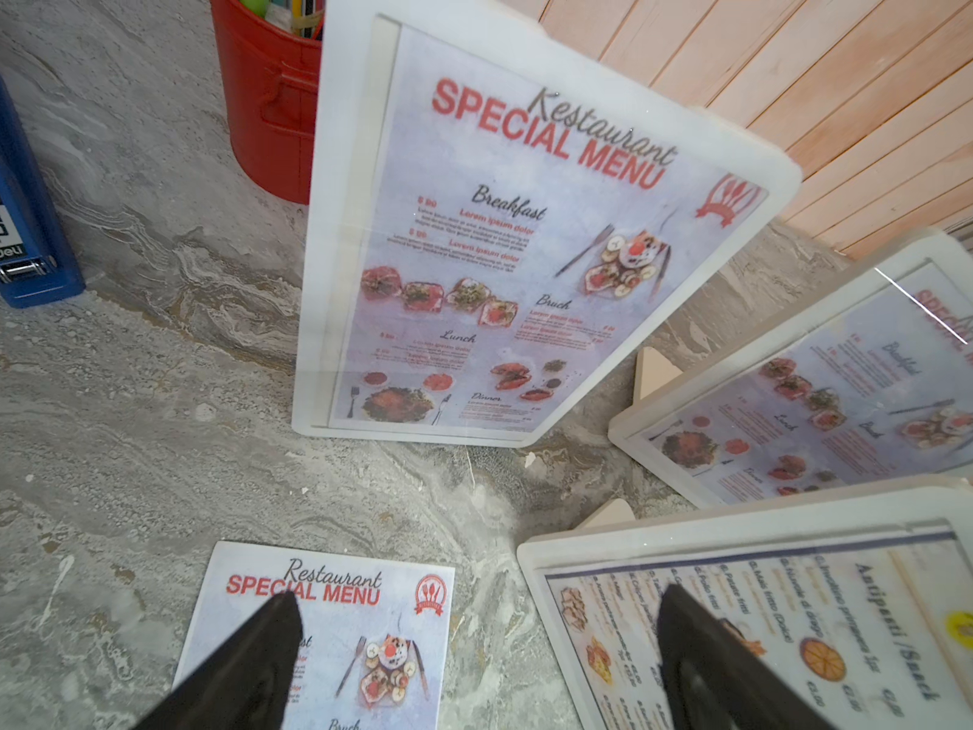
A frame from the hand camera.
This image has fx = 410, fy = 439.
What is the vertical displacement of the Dim Sum Inn menu at pixel x=788, y=607 from the gripper axis in the gripper's own frame?
(a) 0.07 m up (b) 0.07 m down
(b) 0.07 m down
By how much, and which way, is the Dim Sum Inn menu at pixel x=788, y=607 off to the side of the gripper?
(a) 0.13 m right (b) 0.13 m left
(a) 0.13 m right
The Dim Sum Inn menu at pixel x=788, y=607: still ahead of the fingertips after they advance 0.03 m in the direction they face?
(a) No (b) Yes
(b) Yes
